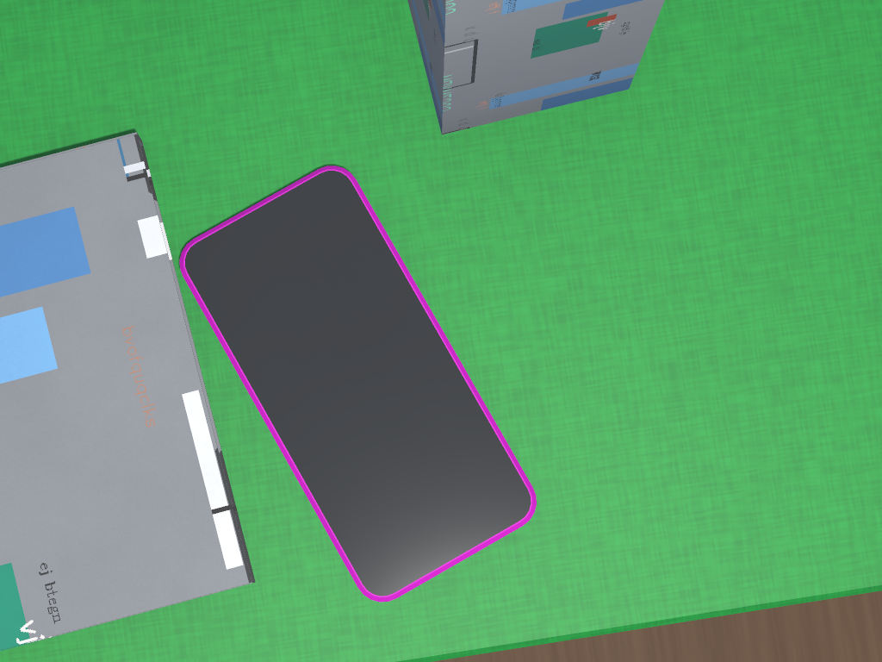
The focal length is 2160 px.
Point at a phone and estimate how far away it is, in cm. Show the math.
Location: (357, 384)
Endpoints: (255, 204), (459, 561)
Apparent size = √((459 - 255)² + (561 - 204)²) = 411 px
True size ≈ 14.2 cm
Depth = focal length · true size / apparent size = 2160 · 14.2 / 411 = 74.6 cm
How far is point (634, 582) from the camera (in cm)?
74.4
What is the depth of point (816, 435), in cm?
75.1
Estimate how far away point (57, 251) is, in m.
0.741
